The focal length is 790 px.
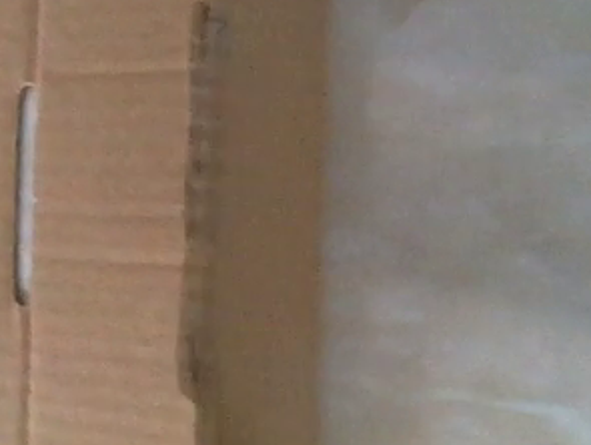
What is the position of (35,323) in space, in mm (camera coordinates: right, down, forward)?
(-47, 18, 139)

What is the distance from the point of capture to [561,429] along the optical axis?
0.122 meters

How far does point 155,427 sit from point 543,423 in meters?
0.062

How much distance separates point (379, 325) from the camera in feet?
0.417

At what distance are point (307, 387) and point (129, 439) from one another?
0.116 feet

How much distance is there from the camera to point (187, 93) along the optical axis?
0.132m

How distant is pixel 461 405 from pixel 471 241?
0.083 ft

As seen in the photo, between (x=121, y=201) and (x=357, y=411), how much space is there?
0.173 ft

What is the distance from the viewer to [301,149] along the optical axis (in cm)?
12.0

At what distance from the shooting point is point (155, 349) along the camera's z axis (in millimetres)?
134

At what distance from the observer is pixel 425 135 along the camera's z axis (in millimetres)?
125

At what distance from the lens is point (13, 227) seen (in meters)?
0.140

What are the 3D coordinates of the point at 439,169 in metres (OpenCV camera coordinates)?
(0.022, -0.008, 0.125)

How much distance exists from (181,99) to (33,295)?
45 millimetres

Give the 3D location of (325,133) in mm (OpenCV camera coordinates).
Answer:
(5, -14, 128)

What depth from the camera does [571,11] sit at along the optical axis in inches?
4.75

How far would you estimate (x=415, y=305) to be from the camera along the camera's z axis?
0.413 ft

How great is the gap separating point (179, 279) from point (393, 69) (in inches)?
1.93
